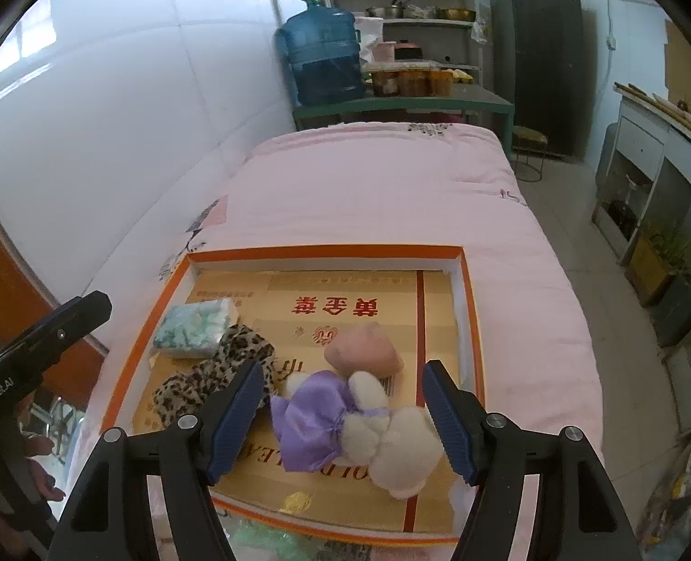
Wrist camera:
[request] the depth at the pink-covered bed @ (x=372, y=192), in meters? Round it. Tell me briefly.
[reply] Depth: 0.38 m.
[request] what is distance of the orange-rimmed box @ (x=304, y=251) to the camera
[meters] Round it. Tell me briefly.
[reply] Maybe 0.27 m.
[request] Pick the nearer of the point at (x=552, y=142) and the purple-and-white plush @ (x=345, y=428). Tell me briefly.
[reply] The purple-and-white plush @ (x=345, y=428) is closest.
[request] how far is it the purple-and-white plush @ (x=345, y=428) to the orange-rimmed box @ (x=304, y=251)
[meters] Round it. Tell me briefly.
[reply] Roughly 0.17 m in a straight line.
[request] Relative to the point at (x=563, y=315), how far back does the point at (x=574, y=233) sit, in meters? Round it. Tell me briefly.
[reply] That's about 0.81 m.
[request] Is the point at (x=414, y=266) nearer to the point the photo was taken from than the point at (x=187, y=71)? True or false?
[reply] true
